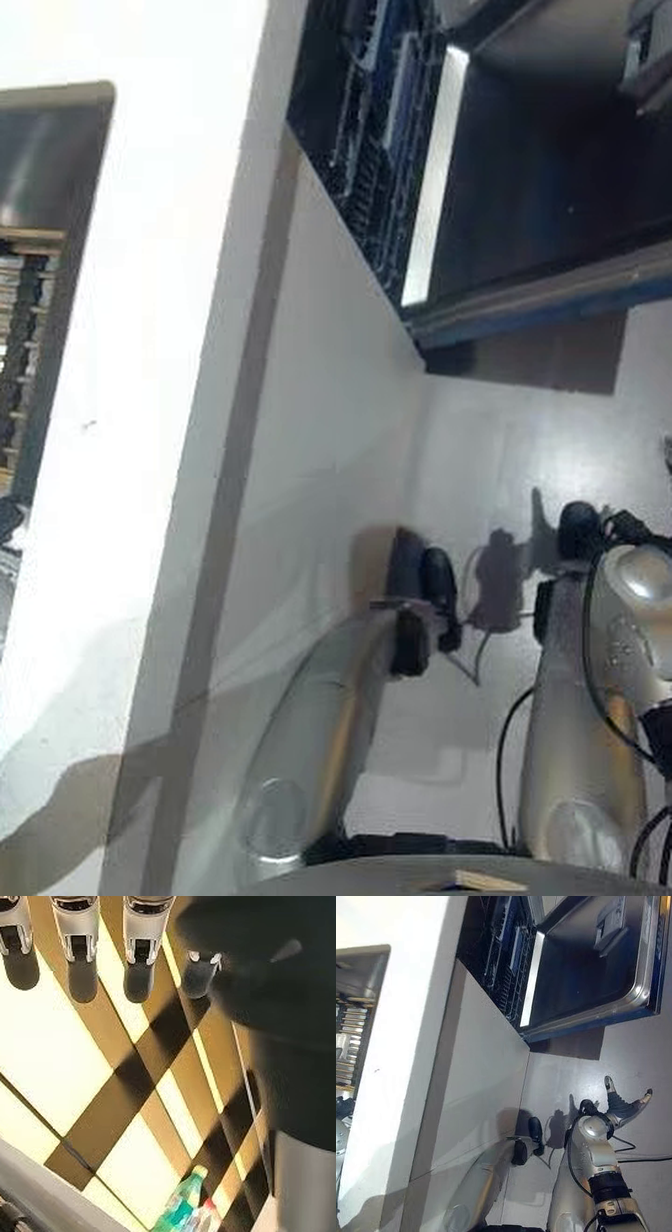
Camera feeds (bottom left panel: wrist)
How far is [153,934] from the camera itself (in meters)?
0.17

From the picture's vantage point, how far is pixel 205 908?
6.5cm

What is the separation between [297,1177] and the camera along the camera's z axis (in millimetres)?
85

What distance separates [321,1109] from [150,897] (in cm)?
10.0

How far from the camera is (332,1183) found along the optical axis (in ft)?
0.26

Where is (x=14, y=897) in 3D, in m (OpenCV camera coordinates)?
(-0.050, -0.054, 0.120)

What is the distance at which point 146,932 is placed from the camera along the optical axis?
0.16 metres

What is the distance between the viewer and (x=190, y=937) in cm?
7.1

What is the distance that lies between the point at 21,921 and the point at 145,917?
0.159 ft

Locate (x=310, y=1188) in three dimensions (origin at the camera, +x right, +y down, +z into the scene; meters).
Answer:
(0.028, 0.025, 0.084)

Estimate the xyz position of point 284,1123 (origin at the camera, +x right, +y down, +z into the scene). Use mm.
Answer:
(22, 12, 81)

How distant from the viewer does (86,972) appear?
181 millimetres

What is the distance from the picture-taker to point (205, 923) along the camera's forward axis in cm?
6.6

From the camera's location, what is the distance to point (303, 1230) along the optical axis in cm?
9.1
